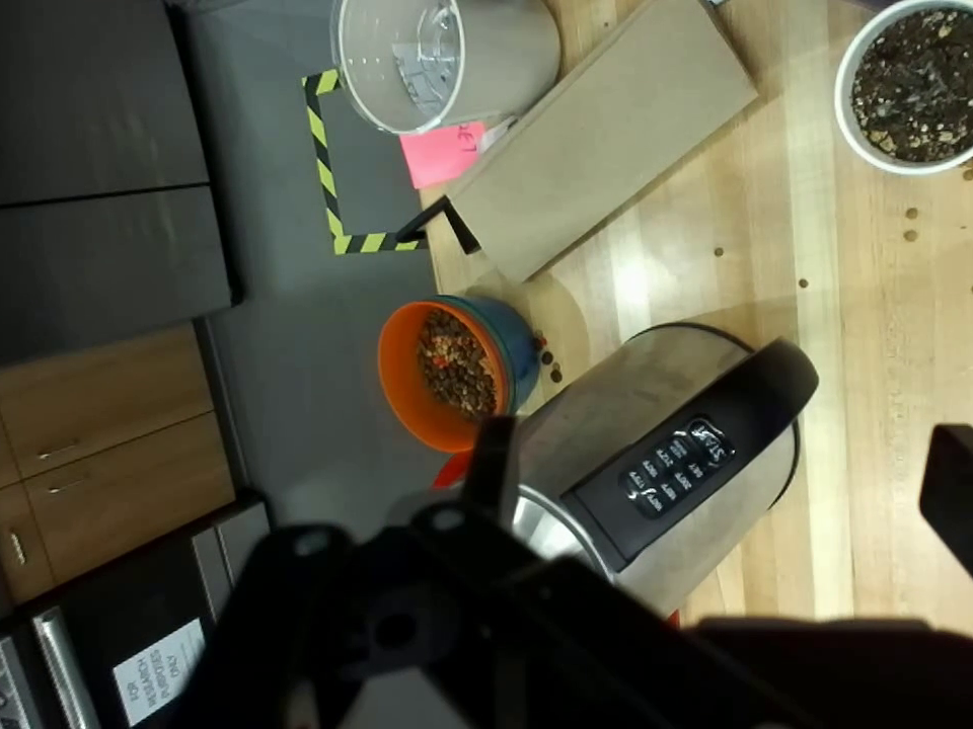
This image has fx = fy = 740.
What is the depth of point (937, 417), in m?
0.450
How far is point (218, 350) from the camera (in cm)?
248.3
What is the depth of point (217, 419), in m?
2.428
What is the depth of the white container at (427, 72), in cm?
46.5
